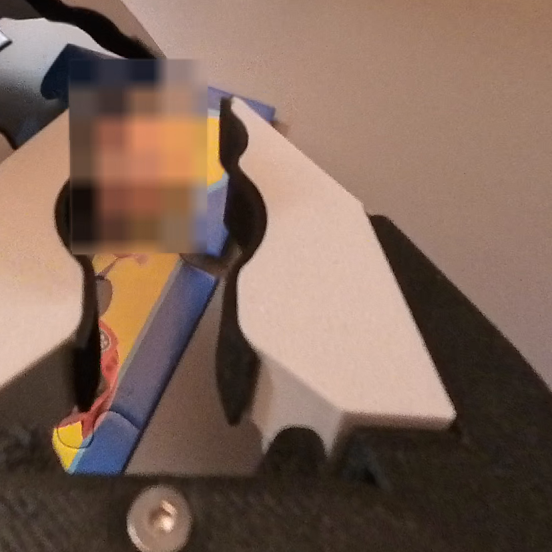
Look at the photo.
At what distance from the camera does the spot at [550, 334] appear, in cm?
~18.7 cm
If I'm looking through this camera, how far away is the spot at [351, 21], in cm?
~20.0 cm
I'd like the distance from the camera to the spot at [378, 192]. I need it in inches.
~7.6 in
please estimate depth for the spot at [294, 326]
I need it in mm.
~78 mm
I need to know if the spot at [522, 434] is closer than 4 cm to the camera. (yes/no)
no
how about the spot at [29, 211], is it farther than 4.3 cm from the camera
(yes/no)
yes
